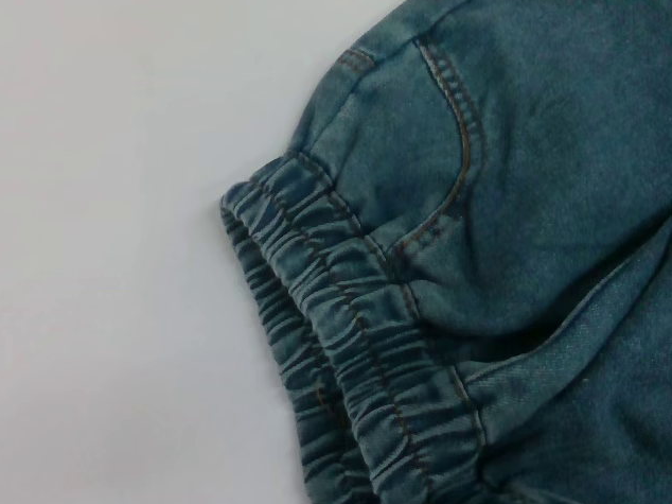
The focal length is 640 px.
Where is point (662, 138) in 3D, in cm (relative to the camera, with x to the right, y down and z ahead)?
(14.2, -4.9, 28.6)

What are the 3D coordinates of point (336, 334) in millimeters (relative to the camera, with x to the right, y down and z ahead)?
(0, 33, 259)

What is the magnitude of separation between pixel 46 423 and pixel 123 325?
5.3cm

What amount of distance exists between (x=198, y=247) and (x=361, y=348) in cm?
9.4

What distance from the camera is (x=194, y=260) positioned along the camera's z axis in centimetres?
29.8

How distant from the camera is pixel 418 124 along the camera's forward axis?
29.4cm

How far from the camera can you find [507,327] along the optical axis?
263 mm

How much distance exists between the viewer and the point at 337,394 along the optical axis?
265 mm

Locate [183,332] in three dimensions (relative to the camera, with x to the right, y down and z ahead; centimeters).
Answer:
(-6.8, 3.6, 28.8)

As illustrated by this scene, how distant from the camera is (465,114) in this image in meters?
0.295

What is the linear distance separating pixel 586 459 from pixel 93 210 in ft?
0.795

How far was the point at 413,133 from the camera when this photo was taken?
293 mm

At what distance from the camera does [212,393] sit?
0.912ft

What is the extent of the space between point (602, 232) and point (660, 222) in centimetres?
2.5

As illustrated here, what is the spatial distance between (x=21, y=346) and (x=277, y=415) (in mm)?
124

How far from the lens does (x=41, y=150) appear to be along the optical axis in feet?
1.079

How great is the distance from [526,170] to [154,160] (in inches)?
6.93

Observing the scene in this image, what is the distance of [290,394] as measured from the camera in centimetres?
27.0
